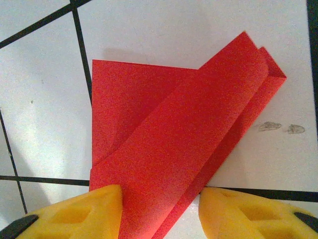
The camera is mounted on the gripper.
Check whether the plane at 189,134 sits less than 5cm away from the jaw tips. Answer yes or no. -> yes
